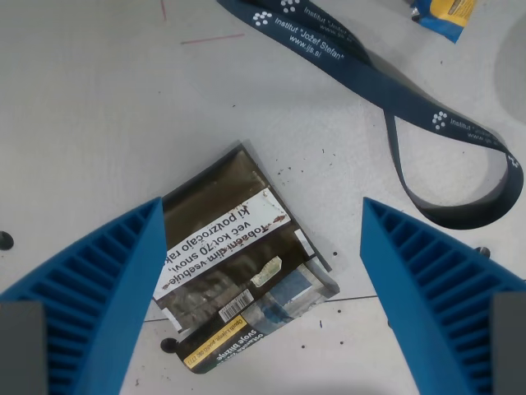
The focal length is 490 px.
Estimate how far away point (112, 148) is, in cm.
38.4
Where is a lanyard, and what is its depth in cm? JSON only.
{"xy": [386, 90], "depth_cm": 35.0}
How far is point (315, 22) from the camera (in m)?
0.339
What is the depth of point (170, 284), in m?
0.428
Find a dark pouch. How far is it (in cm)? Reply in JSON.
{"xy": [238, 271], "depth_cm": 41.7}
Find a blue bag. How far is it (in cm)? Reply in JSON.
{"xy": [445, 15], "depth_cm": 31.9}
